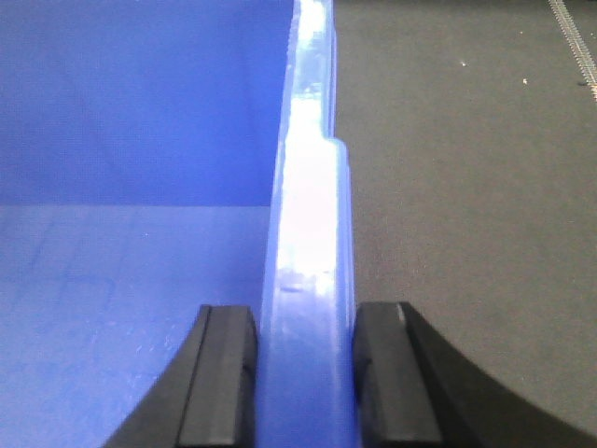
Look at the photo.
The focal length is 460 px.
The camera sees the point at 447,404 at a depth of 72 mm.
The estimated depth of the point at 187,119 from the camera is 277 mm.
The scene depth at the belt near 466,234 is 567 mm.
Of the point at 472,387 and the point at 291,173, the one with the larger depth is the point at 291,173.
The point at 249,220 and the point at 571,238 differ in depth, and the closer of them is the point at 249,220.
The camera is separated from the point at 270,295 by 109 mm.
